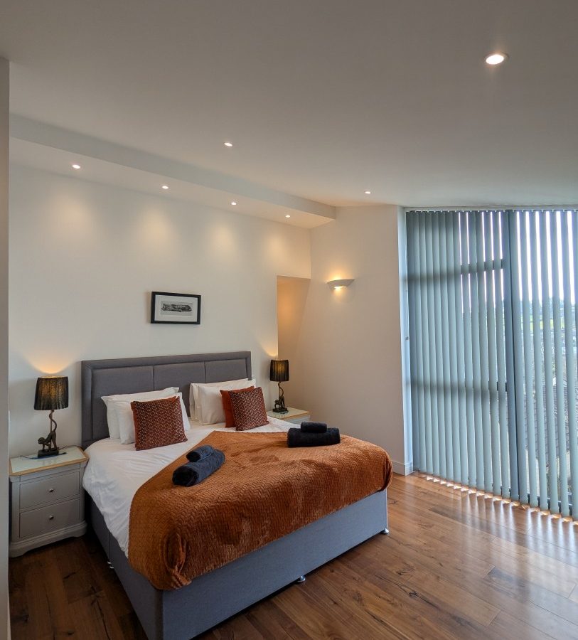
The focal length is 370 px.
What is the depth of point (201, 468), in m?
2.273
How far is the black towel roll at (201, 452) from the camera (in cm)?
253.5
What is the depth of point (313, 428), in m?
3.166
